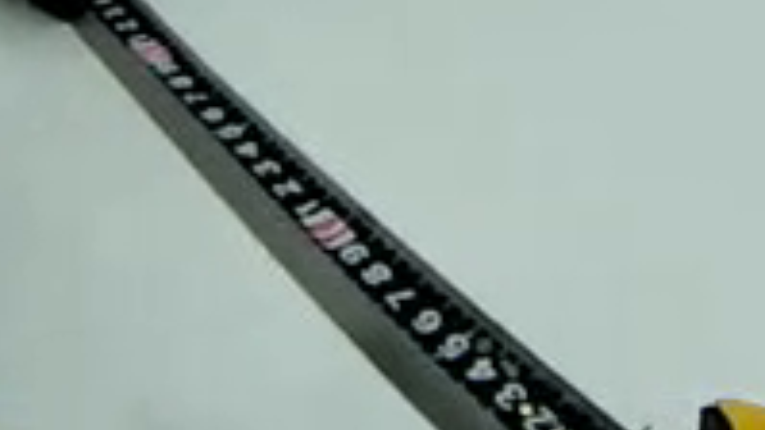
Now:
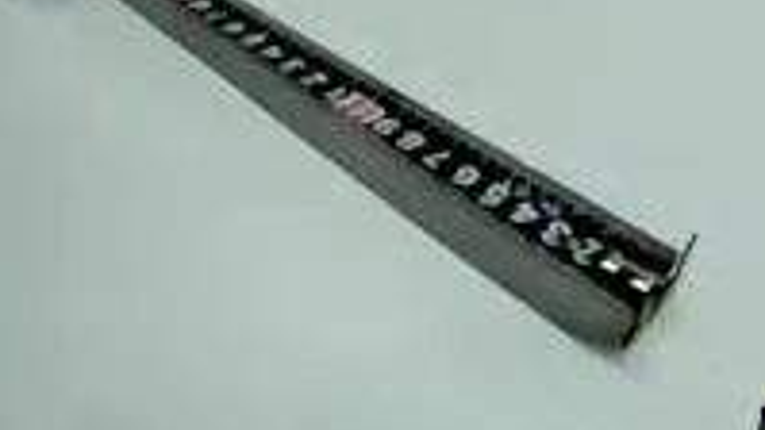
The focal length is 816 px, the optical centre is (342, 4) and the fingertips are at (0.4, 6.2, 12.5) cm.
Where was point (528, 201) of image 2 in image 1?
[488, 357]
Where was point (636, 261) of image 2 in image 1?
out of view
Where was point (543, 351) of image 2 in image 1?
out of view
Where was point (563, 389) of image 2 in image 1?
out of view
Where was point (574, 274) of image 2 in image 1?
out of view
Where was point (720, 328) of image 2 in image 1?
out of view
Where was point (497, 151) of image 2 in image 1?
[462, 298]
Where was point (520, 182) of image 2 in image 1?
[482, 335]
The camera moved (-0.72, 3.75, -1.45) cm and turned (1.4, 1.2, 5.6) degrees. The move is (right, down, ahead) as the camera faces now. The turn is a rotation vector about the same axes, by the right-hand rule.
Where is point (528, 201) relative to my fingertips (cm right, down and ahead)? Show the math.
Same point in image 1: (488, 357)
Lens distortion: too large to triangulate
Depth ~ 19.9 cm
Right of the camera ~ 4.7 cm
Down from the camera ~ 5.0 cm
Offset = (right, down, depth) - fingertips = (4.7, 5.0, 19.9) - (0.4, 6.2, 12.5) = (4.3, -1.2, 7.4) cm
Is that point where the fingertips would close? no
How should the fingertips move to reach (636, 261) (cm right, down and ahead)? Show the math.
Same point in image 1: out of view, so can't triangulate
Depth ~ 17.9 cm
Right of the camera ~ 7.0 cm
Down from the camera ~ 6.1 cm
Offset = (right, down, depth) - fingertips = (7.0, 6.1, 17.9) - (0.4, 6.2, 12.5) = (6.6, -0.1, 5.4) cm
Is that point where the fingertips would close? no
